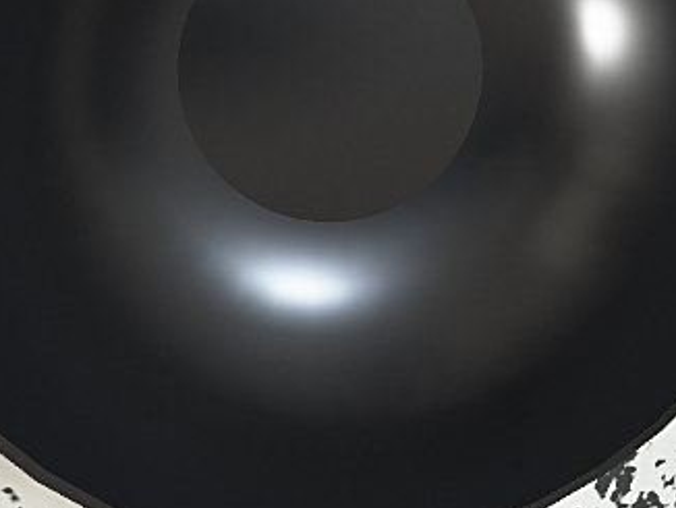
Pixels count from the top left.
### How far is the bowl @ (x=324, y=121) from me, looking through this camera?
Maybe 235mm.

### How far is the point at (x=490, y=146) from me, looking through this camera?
Maybe 242mm.

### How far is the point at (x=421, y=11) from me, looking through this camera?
Maybe 229mm.

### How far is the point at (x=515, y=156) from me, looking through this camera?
Maybe 243mm.

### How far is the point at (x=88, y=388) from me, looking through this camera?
Maybe 209mm.

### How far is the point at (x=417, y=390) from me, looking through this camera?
Maybe 237mm.

